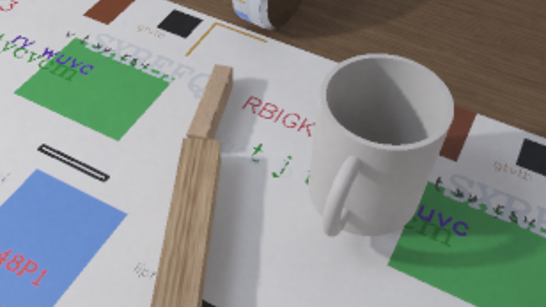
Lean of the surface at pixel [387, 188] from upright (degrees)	0 degrees
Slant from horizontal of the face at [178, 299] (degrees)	0 degrees
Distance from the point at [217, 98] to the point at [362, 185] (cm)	14 cm
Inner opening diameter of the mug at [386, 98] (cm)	7 cm
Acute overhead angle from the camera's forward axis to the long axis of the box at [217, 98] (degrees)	10 degrees
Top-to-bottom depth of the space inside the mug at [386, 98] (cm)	8 cm
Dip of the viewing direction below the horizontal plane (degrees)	51 degrees
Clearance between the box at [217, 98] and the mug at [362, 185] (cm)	7 cm
